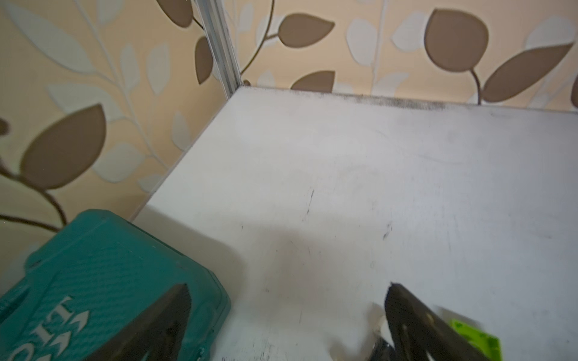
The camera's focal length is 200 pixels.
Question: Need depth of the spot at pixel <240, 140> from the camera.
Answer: Maybe 14.0 inches.

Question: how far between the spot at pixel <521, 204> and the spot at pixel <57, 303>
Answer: Somewhere around 18.8 inches.

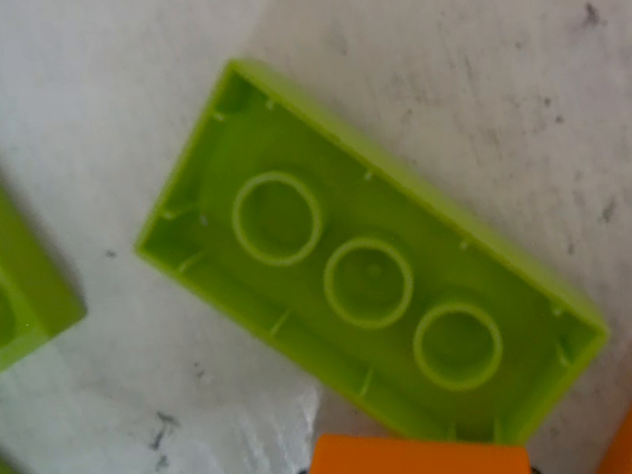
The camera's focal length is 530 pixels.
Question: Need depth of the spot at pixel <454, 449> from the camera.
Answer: Maybe 3.1 inches.

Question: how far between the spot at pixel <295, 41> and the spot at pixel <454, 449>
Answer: Somewhere around 2.6 inches.

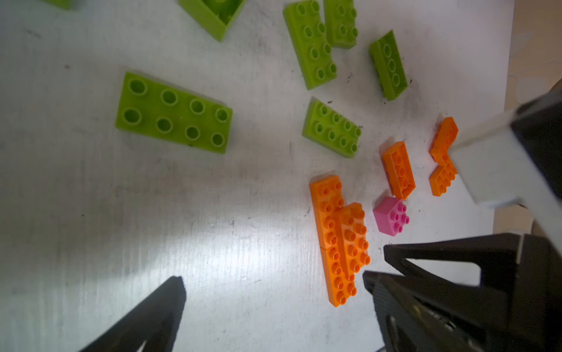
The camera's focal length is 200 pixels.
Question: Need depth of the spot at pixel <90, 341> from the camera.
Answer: Maybe 4.6 inches.

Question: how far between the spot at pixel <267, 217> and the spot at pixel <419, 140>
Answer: Somewhere around 9.8 inches.

